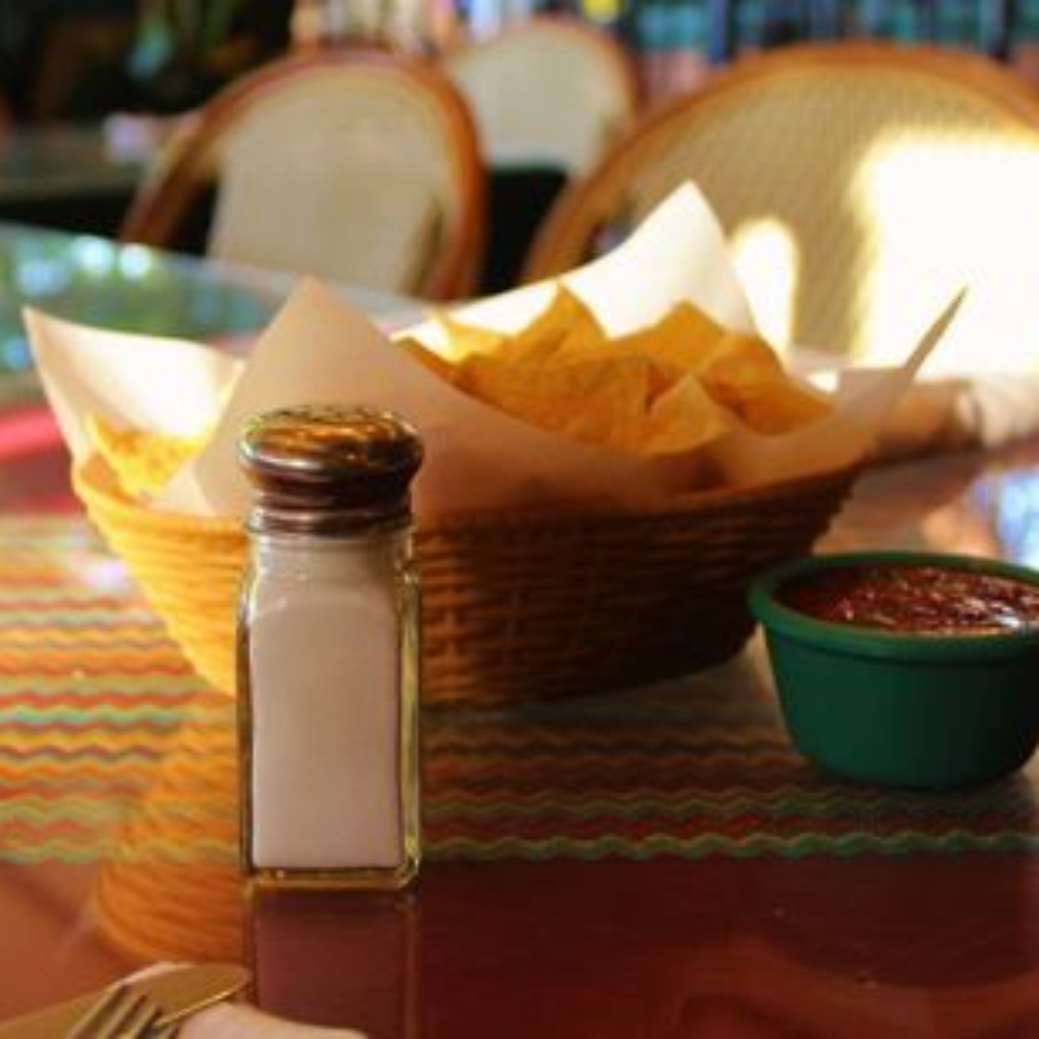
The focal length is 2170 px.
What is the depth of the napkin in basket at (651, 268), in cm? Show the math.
Opposite edges: (72, 455), (968, 291)
Physical size: about 33.6 cm
Size in the image = sqrt((968 - 72)^2 + (455 - 291)^2) = 911 px
Depth = focal length * physical size / size in the image = 2170 * 33.6 / 911 = 80.0 cm
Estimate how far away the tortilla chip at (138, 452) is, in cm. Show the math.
Opposite edges: (87, 425), (201, 448)
Physical size: about 4.5 cm
Size in the image = sqrt((201 - 87)^2 + (448 - 425)^2) = 116 px
Depth = focal length * physical size / size in the image = 2170 * 4.5 / 116 = 84.2 cm
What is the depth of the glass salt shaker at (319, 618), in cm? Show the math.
Opposite edges: (331, 407), (328, 883)
Physical size: about 14.6 cm
Size in the image = sqrt((331 - 328)^2 + (883 - 407)^2) = 476 px
Depth = focal length * physical size / size in the image = 2170 * 14.6 / 476 = 66.6 cm
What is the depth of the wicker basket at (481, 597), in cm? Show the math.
Opposite edges: (73, 484), (851, 494)
Physical size: about 29.2 cm
Size in the image = sqrt((851 - 73)^2 + (494 - 484)^2) = 778 px
Depth = focal length * physical size / size in the image = 2170 * 29.2 / 778 = 81.4 cm
